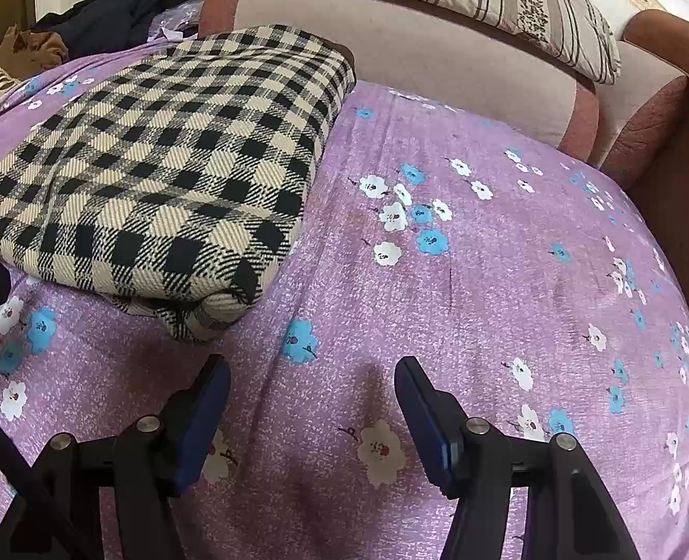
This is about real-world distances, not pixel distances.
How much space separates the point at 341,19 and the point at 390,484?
22.52 inches

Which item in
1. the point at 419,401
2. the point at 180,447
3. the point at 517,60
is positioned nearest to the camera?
the point at 180,447

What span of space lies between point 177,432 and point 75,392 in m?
0.080

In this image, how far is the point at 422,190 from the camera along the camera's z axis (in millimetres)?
250

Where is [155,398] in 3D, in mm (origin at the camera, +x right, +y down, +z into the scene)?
(-77, 50, 110)

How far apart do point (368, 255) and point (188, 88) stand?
0.552 ft

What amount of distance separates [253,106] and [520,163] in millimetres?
327

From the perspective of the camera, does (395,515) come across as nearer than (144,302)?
Yes

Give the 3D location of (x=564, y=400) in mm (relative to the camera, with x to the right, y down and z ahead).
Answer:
(137, 73, 154)

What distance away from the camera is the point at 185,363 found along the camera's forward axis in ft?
0.407

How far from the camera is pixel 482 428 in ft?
0.250

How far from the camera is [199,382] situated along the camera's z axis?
91 mm

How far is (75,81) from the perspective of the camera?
0.923 ft

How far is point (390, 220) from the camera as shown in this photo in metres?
0.215

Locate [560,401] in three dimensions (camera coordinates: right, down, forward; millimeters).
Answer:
(133, 73, 153)

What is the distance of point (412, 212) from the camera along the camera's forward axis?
0.229m

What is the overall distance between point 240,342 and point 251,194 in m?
0.069

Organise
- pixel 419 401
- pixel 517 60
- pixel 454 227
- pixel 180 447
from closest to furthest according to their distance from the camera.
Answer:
pixel 180 447, pixel 419 401, pixel 454 227, pixel 517 60

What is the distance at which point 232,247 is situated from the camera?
107 mm

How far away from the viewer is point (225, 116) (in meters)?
0.161

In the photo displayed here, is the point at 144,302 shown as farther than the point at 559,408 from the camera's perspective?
No

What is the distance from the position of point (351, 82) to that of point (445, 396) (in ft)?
1.076

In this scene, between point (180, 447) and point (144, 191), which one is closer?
point (180, 447)
